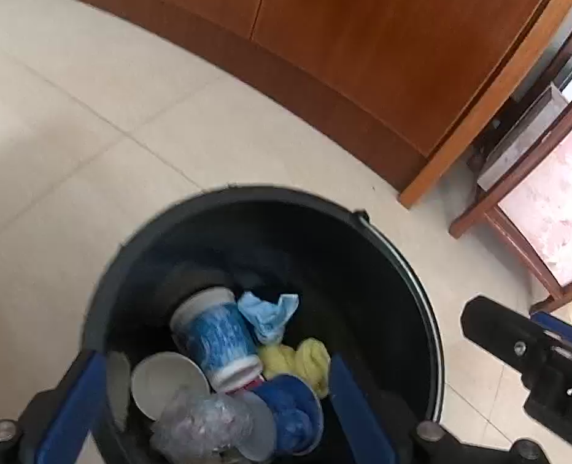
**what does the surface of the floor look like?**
it's made of pale, smooth tiles with thin straight lines between them.

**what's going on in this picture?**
a gripper is held over a round black bin with paper cups, crumpled plastic and blue and yellow scraps inside, on a floor near some brown wooden furniture.

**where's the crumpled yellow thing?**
in the bin, next to the cups

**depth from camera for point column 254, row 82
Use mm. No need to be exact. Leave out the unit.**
720

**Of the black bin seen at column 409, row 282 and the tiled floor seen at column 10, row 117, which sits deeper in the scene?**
tiled floor

